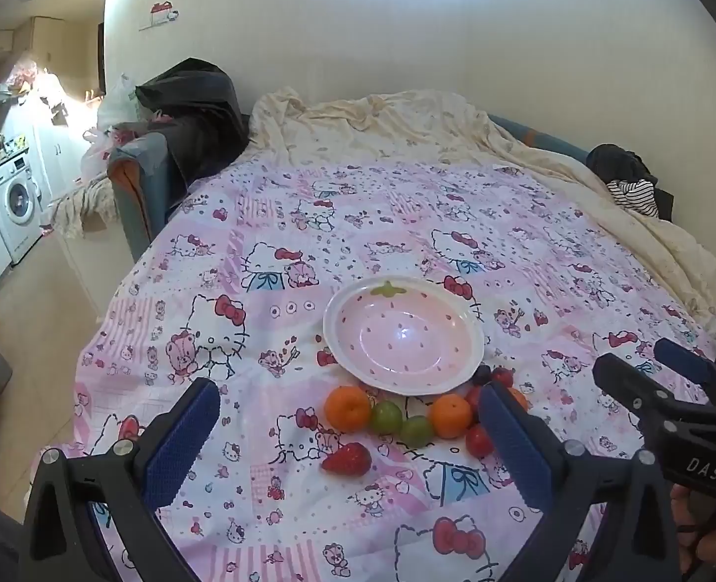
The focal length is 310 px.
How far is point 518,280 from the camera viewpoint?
462 millimetres

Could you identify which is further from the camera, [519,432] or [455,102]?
[455,102]

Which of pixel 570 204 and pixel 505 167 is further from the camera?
pixel 505 167

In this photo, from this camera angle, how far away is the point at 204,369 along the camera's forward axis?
11.81 inches

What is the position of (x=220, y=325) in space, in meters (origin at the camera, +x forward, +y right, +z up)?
(0.334, -0.162, -0.040)

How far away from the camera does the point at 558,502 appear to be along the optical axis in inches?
1.87

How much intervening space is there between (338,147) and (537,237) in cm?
82.0

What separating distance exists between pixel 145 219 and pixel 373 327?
0.45 m

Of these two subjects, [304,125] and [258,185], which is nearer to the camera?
[258,185]

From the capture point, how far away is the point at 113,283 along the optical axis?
2.307 feet

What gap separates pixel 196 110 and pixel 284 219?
787mm

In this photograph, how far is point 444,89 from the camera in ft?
4.99

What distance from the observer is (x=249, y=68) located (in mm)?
1176

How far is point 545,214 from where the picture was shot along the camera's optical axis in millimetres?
721

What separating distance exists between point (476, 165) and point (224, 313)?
1.06m

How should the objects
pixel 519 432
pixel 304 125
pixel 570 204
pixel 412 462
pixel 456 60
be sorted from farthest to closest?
pixel 456 60 > pixel 304 125 > pixel 570 204 > pixel 412 462 > pixel 519 432

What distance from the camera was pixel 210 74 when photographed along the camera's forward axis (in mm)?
944

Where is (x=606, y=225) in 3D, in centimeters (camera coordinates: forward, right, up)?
(66.0, 73.0, 19.4)

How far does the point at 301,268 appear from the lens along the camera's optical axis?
43.5 cm

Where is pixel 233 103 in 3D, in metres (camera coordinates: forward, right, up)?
(1.028, -0.513, 0.791)

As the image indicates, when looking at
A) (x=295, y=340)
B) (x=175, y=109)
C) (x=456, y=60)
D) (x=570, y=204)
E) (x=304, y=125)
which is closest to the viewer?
(x=295, y=340)

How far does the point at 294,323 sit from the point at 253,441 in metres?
0.16

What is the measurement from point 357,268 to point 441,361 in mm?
194
